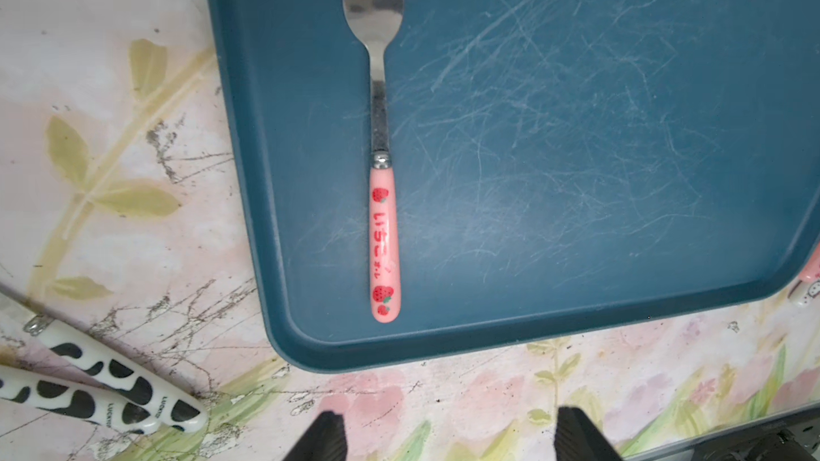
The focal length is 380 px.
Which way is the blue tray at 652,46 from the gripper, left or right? right
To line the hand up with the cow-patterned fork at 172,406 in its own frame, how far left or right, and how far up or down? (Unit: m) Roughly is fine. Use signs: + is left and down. +0.14, +0.08
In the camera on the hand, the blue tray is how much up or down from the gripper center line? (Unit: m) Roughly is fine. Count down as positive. -0.07
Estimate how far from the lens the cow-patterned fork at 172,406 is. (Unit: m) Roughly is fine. 0.19
